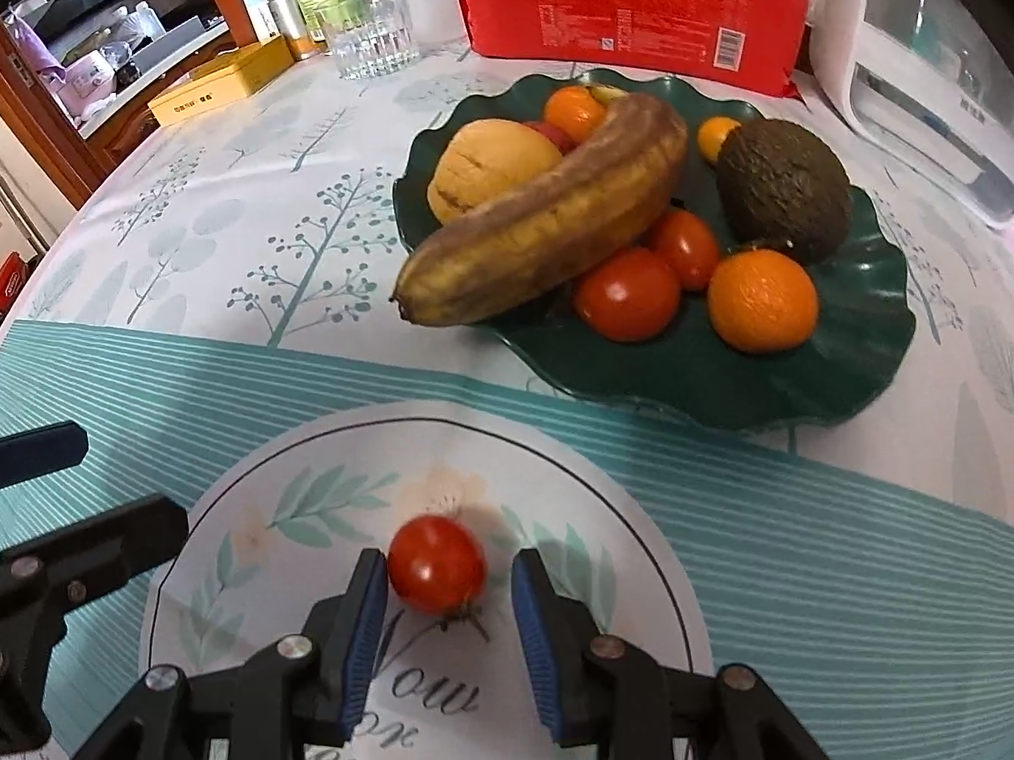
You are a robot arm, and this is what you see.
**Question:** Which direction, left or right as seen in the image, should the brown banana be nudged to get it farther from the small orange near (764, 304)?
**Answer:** Left.

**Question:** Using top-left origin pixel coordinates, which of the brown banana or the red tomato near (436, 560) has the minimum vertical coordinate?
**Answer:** The brown banana.

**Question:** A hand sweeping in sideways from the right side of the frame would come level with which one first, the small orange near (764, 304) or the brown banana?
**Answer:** The small orange.

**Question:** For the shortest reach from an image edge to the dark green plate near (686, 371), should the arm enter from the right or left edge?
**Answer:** Right.

